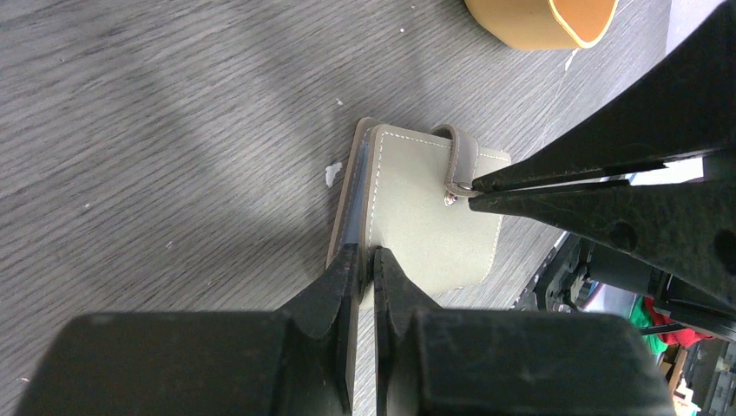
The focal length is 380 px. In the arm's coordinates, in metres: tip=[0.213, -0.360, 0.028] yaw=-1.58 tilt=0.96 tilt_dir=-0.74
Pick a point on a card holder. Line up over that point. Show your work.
Card holder: pixel (425, 217)
Going straight down, the gripper lands at: (340, 247)
Gap right in the picture: about 0.033 m
Gap up in the picture: about 0.011 m
Picture right, in the arm's axes = (cos(yaw), sin(yaw)) = (cos(-1.58), sin(-1.58)) = (-0.009, -1.000)
Picture up, in the arm's axes = (-sin(yaw), cos(yaw)) = (1.000, -0.009)
Move = gap right * picture right + gap up * picture up = 0.033 * (-0.009, -1.000) + 0.011 * (1.000, -0.009) = (0.011, -0.033) m
Target = tip + move = (0.213, -0.360) + (0.011, -0.033) = (0.224, -0.393) m
Distance to move = sqrt(0.011^2 + (-0.033)^2) = 0.035 m
Lined up before the move (within 0.02 m)? 0.035 >= 0.02, so no
